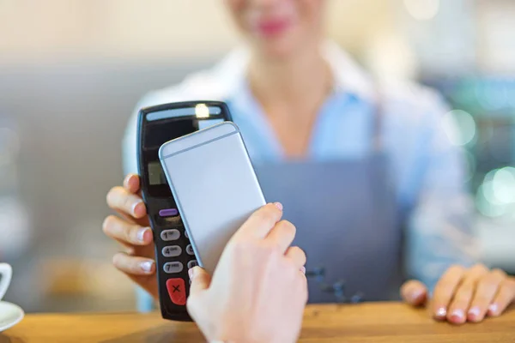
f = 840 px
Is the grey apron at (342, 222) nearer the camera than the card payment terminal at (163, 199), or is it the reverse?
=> The card payment terminal.
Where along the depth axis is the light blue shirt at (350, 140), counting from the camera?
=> About 46.1 in.
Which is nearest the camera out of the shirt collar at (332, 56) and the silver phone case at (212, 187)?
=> The silver phone case.
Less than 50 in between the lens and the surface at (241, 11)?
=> Yes.
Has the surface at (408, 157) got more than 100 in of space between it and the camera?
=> No.
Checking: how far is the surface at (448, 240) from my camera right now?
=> About 40.5 in.
